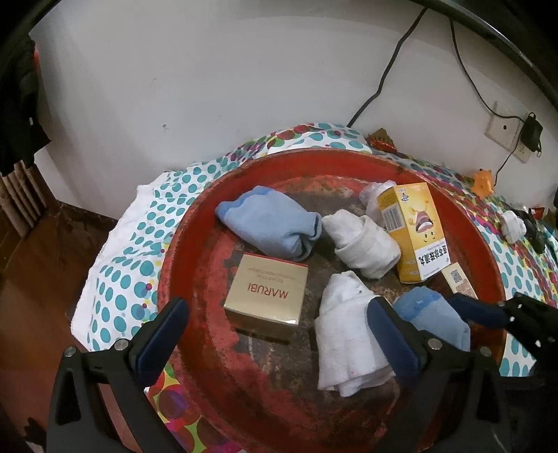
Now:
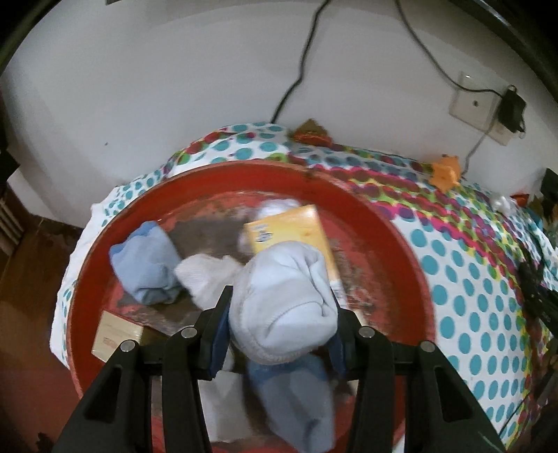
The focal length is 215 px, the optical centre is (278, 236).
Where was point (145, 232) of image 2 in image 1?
[264, 193]
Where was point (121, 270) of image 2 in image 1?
[249, 222]
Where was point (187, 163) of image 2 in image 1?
[285, 146]
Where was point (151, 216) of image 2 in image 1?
[260, 183]
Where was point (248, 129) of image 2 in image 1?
[332, 128]
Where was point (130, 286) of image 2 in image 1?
[272, 234]
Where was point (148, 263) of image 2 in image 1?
[296, 211]
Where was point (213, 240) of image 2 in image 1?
[329, 211]
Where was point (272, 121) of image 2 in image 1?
[349, 126]
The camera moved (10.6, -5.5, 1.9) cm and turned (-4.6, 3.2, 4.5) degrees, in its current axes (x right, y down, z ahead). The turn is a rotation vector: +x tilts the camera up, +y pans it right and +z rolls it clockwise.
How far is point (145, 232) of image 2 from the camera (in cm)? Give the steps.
In image 1: (264, 193)
Lens distortion: too large to triangulate
Depth ≈ 19.1 cm
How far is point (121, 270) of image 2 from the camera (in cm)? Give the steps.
In image 1: (249, 222)
Lens distortion: too large to triangulate
Depth ≈ 15.5 cm
